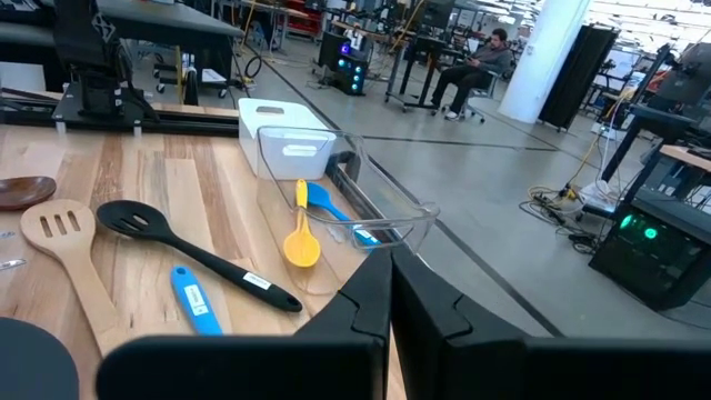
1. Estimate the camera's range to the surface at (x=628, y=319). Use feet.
6.7
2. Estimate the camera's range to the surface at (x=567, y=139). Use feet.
18.3
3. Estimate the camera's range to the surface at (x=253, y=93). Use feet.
13.2
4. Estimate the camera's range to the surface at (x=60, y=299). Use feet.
1.1
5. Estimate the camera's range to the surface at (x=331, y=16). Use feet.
17.9
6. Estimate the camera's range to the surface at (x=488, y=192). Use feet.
10.6
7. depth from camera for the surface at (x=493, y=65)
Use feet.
15.7
